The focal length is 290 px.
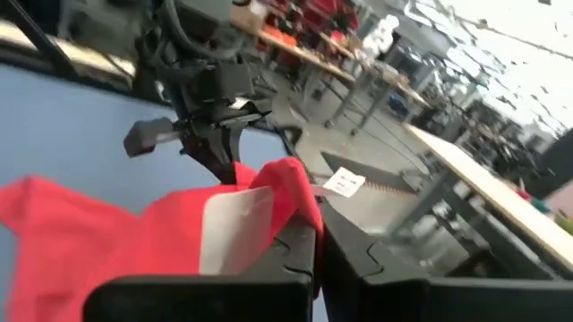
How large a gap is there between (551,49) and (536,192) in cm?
266.7

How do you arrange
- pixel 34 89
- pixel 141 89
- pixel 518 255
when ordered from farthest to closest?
pixel 518 255
pixel 141 89
pixel 34 89

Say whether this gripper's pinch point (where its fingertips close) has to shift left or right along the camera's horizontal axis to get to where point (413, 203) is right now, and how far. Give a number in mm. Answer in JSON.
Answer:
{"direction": "right", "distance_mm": 1014}

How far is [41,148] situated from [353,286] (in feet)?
1.636

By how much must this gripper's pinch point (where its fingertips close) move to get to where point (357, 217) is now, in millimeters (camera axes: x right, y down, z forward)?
(581, 457, 2379)

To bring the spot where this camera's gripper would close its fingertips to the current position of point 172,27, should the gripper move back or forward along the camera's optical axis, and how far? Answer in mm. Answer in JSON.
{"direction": "forward", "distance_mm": 188}

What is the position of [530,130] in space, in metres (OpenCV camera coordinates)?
(3.545, -0.474, 4.206)

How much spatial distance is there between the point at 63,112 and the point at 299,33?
10.801 feet

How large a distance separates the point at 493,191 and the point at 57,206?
2090mm

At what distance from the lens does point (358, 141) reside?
4.153 meters

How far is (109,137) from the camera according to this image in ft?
1.590

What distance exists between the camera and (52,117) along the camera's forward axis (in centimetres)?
45.4

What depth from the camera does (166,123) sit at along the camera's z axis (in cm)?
28.4

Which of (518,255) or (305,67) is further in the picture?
(305,67)

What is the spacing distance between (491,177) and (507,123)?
2.978 m

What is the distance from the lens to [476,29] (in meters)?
4.365

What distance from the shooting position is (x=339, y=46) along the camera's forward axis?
3852 mm

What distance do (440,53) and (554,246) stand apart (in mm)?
4077

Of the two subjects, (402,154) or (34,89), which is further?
(402,154)

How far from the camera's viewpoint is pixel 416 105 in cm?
467.6

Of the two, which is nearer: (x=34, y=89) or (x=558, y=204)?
(x=34, y=89)

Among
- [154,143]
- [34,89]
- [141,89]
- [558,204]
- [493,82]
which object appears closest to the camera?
[154,143]

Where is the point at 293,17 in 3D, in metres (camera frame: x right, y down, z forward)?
(0.060, -1.981, 3.940)

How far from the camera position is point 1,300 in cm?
26.0

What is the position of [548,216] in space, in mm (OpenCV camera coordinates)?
(1881, 389, 2080)

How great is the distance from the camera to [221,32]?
0.985 ft

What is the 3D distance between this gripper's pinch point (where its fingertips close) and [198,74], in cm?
25.4
